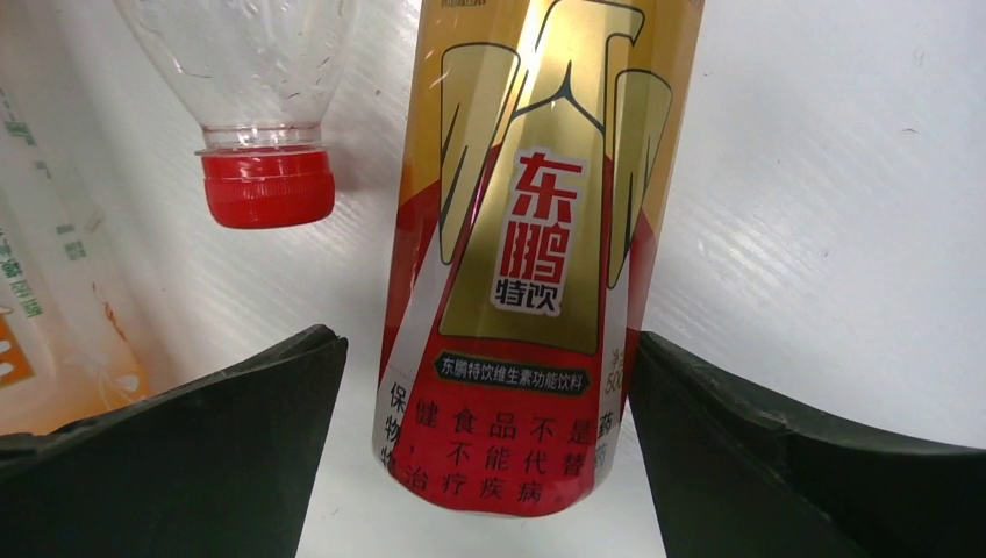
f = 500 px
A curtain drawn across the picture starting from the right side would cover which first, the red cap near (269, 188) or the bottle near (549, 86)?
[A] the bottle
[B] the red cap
[A] the bottle
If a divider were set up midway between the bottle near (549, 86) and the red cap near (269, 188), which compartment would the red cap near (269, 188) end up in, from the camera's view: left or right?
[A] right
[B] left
[B] left
